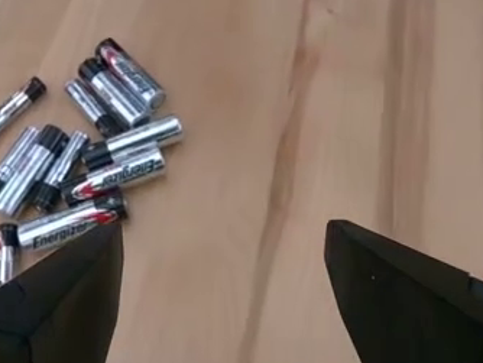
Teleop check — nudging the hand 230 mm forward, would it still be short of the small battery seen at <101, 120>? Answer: No
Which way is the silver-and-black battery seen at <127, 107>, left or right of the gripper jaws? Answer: left
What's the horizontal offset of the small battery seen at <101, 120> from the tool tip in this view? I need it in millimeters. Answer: left by 51
